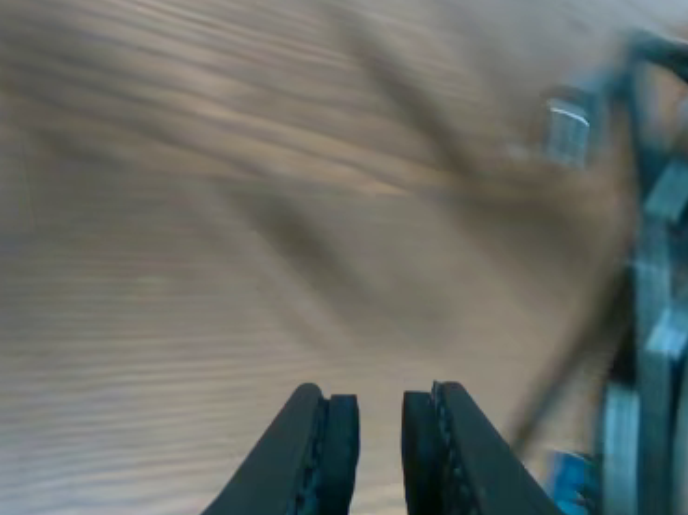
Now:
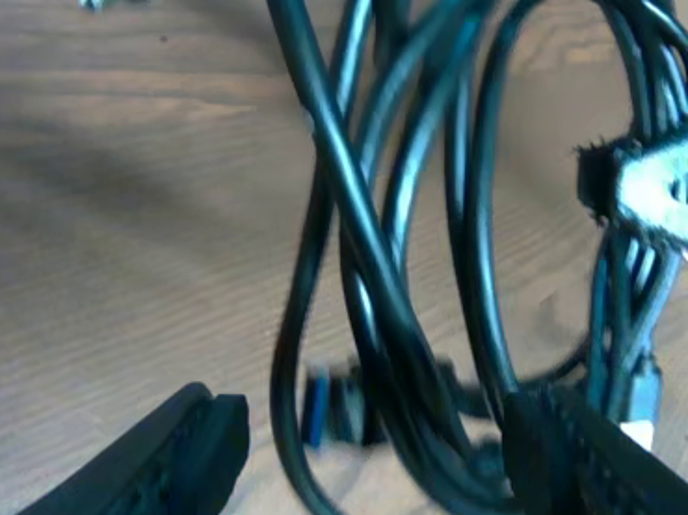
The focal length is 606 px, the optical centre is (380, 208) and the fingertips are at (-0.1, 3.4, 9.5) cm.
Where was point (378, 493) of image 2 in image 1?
out of view
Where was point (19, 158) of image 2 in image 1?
[225, 188]
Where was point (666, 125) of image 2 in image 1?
out of view
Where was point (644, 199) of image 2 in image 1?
out of view
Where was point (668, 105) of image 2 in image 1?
out of view
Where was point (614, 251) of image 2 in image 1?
out of view
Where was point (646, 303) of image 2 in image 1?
out of view
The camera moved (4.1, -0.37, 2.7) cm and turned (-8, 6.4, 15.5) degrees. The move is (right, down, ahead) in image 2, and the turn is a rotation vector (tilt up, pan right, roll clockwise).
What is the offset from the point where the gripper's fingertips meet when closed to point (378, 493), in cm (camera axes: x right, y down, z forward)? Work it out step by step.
Same point in image 1: out of view, so can't triangulate
Depth ≈ 31.1 cm
Right of the camera ≈ -0.1 cm
Down from the camera ≈ 14.8 cm
From the fingertips = (right, down, depth) - fingertips = (-0.1, 14.8, 31.1) - (-0.1, 3.4, 9.5) = (0.0, 11.4, 21.6) cm
Between the fingers? no
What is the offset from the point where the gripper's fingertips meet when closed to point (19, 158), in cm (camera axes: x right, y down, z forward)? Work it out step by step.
Same point in image 1: (225, 188)
Lens distortion: small
Corrected for the turn = (225, 188) rotated by (8, -6.4, -15.5) degrees = (138, 155)
Parallax in x = 138 - 19 = 119 px
Pixels from centre = 138 - 380 = -242 px
Depth = (focal length × move right - pixels from centre × move ahead) / parallax = (606 × 4.1 - (-242) × 2.7) / 119 = (2484.6 - (-653.4)) / 119 = 3138 / 119 = 26.4 cm
Right of the camera = (x - centre x) × depth / focal length = (19 - 380) × 26.4 / 606 = -15.7 cm
Down from the camera = (y - centre y) × depth / focal length = (158 - 208) × 26.4 / 606 = -2.2 cm
From the fingertips = (right, down, depth) - fingertips = (-15.7, -2.2, 26.4) - (-0.1, 3.4, 9.5) = (-15.6, -5.6, 16.9) cm
Between the fingers? no
